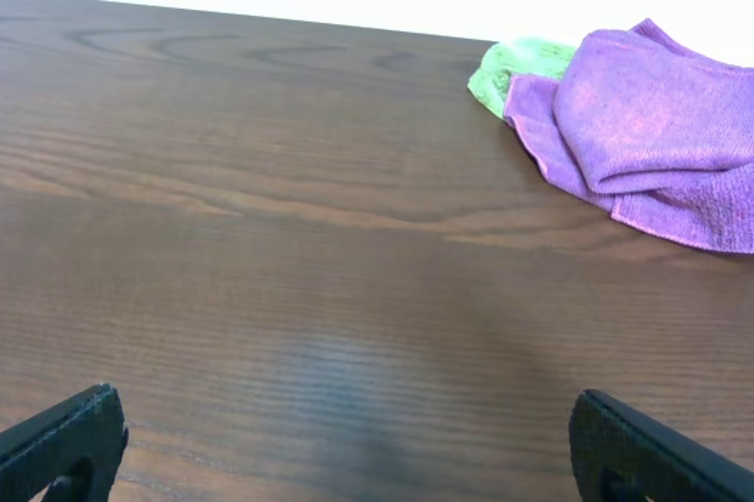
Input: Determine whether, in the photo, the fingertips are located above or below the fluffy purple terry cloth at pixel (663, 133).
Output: below
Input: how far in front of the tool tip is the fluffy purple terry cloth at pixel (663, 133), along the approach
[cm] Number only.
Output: 28.6
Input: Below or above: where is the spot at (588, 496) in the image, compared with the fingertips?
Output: below
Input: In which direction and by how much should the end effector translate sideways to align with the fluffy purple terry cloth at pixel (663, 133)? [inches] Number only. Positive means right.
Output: +9.5
